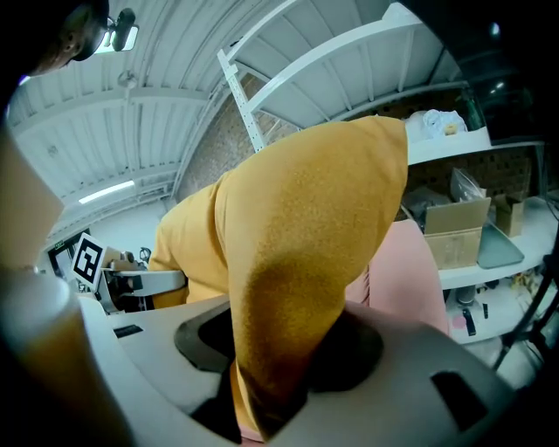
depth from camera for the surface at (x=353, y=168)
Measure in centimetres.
5.4 cm.
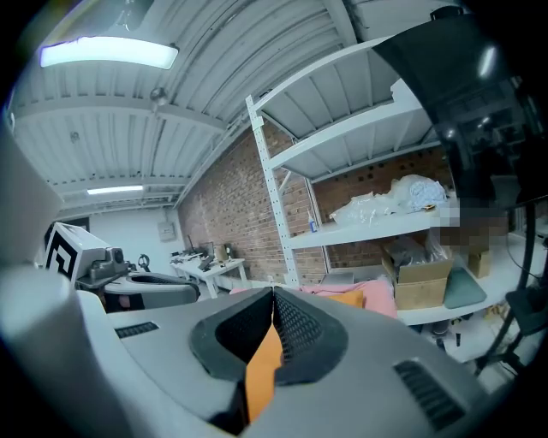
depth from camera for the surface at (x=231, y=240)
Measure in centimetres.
203.9 cm.
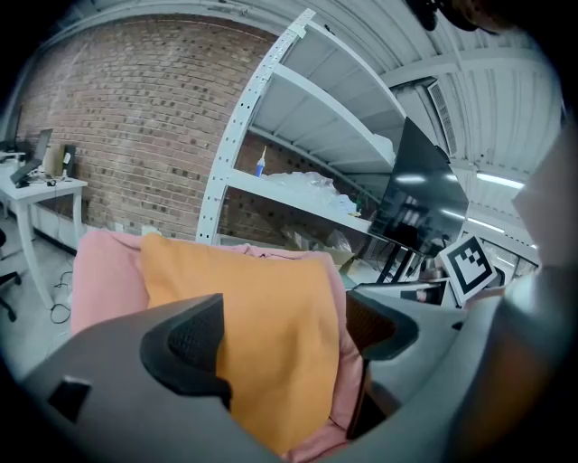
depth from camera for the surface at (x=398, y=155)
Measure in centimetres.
54.2 cm.
